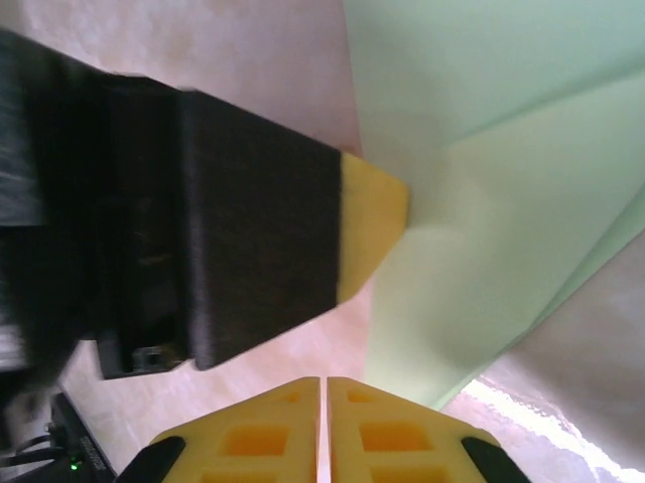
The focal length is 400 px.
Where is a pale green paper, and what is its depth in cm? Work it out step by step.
Position in the image: (527, 193)
Edge pixels: (422, 162), (567, 277)
Size in pixels = √((567 - 422)² + (277 - 162)²) = 185 px
True size ≈ 4.8 cm
Depth = focal length × true size / size in pixels = 400 × 4.8 / 185 = 10.4 cm
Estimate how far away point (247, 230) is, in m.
0.072
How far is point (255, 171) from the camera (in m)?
0.071
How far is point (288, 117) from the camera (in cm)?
15.0
